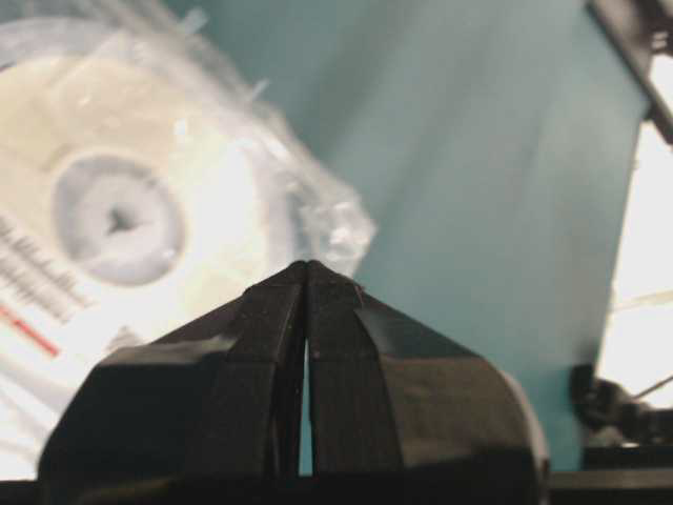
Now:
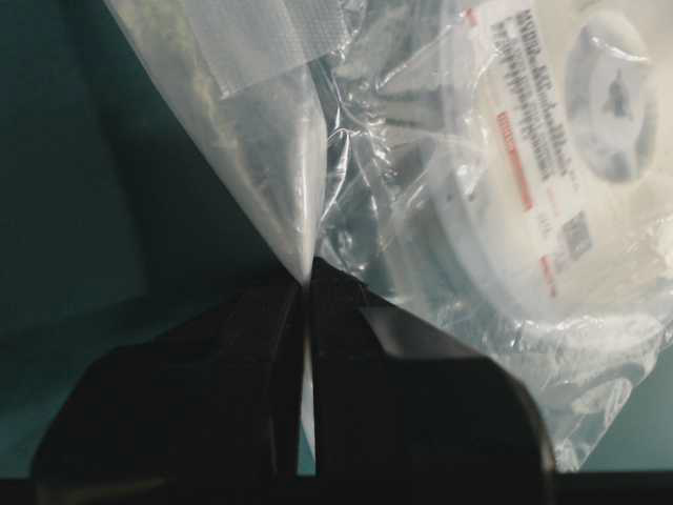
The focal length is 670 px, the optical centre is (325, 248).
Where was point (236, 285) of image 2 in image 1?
out of view
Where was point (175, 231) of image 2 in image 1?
out of view
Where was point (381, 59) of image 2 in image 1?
out of view
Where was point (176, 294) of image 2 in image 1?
out of view
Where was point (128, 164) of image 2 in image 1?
out of view
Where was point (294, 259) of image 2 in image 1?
out of view
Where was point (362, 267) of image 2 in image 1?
out of view
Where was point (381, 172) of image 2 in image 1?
out of view
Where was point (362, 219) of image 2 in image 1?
out of view
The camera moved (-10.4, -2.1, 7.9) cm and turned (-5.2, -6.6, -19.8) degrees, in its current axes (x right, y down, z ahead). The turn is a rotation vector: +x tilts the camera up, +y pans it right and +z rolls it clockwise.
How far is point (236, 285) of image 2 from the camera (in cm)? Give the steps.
Match in image 1: out of view, so can't triangulate
Depth ≈ 15.5 cm
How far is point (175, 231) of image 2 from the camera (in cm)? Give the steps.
Match in image 1: out of view, so can't triangulate
Depth ≈ 12.5 cm
